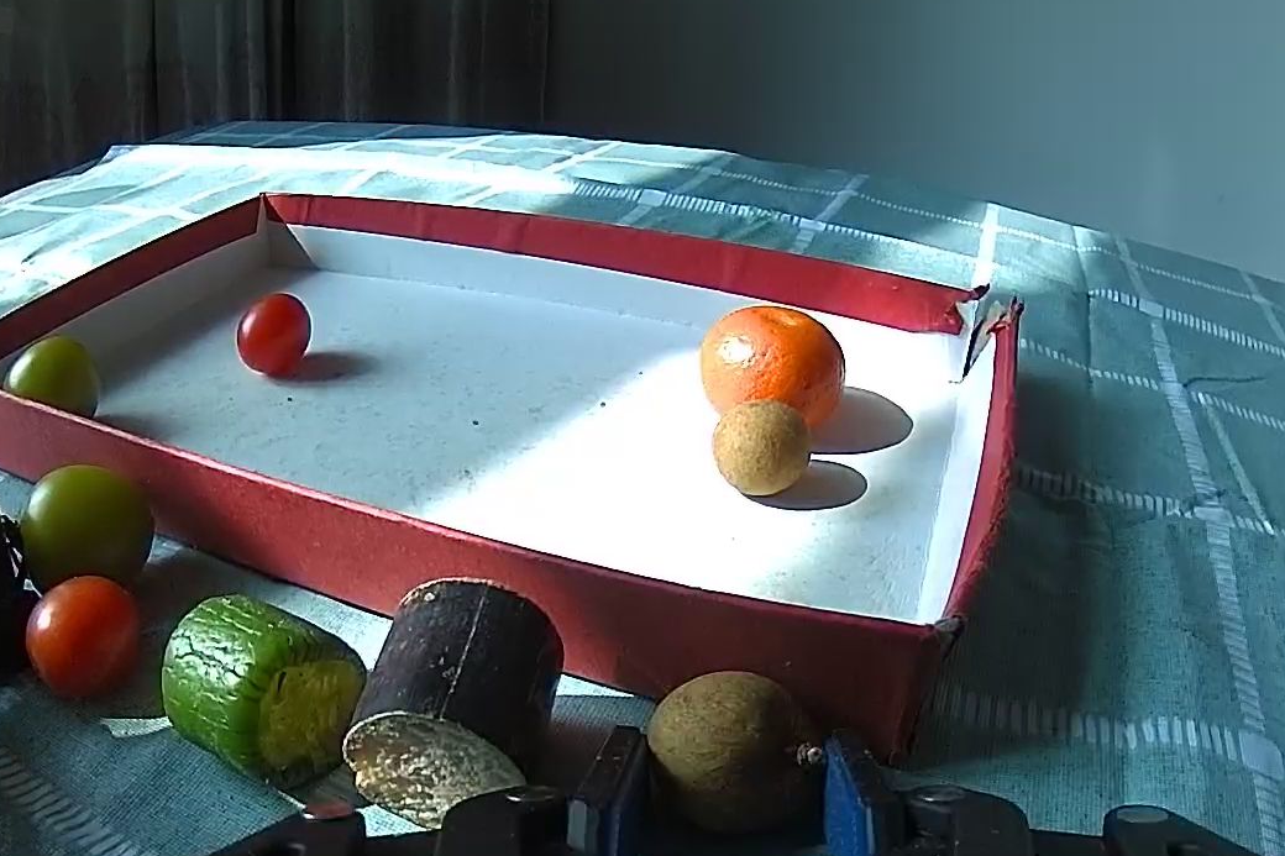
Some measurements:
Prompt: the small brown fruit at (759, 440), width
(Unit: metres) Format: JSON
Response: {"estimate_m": 0.026}

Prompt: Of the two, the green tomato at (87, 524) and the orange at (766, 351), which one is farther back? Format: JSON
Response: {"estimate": "orange"}

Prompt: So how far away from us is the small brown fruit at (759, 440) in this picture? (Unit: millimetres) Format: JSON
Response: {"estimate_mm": 241}

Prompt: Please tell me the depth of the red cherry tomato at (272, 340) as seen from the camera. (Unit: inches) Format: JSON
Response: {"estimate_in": 10.8}

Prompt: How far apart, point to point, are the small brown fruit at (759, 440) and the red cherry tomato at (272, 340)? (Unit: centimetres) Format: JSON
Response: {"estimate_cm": 16.8}

